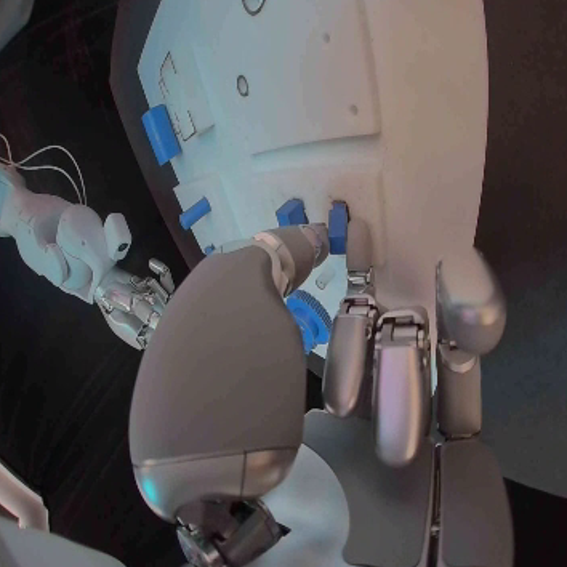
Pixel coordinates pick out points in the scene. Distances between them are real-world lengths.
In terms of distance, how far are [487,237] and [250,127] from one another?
15.8cm

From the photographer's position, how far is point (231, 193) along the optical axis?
0.222 meters

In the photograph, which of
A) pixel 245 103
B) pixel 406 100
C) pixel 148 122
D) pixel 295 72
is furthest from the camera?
pixel 148 122

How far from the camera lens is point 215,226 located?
0.268 meters

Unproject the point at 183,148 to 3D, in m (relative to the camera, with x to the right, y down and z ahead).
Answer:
(-0.133, -0.138, 0.248)

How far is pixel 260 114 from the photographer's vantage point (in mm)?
128

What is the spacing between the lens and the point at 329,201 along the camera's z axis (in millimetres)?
128

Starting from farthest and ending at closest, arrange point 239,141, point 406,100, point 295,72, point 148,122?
point 148,122 > point 239,141 > point 295,72 > point 406,100

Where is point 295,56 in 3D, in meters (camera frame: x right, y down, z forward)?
(0.002, -0.095, 0.090)

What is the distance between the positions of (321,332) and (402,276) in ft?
0.363

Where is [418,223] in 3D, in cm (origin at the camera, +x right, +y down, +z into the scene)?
(7.2, -2.7, 9.9)

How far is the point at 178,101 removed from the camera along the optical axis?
0.561ft

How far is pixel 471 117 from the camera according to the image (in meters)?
0.055

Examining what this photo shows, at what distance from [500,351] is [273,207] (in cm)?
19.3

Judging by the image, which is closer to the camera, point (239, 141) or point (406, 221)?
point (406, 221)

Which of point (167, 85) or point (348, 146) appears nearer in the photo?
point (348, 146)

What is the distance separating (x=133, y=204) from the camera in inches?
27.85

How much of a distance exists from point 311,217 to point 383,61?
9.0 centimetres

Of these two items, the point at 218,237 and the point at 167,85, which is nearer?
the point at 167,85

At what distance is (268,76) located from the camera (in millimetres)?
108

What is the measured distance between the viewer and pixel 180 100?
0.167m

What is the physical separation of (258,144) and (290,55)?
0.196 feet

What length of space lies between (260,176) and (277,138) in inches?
1.58
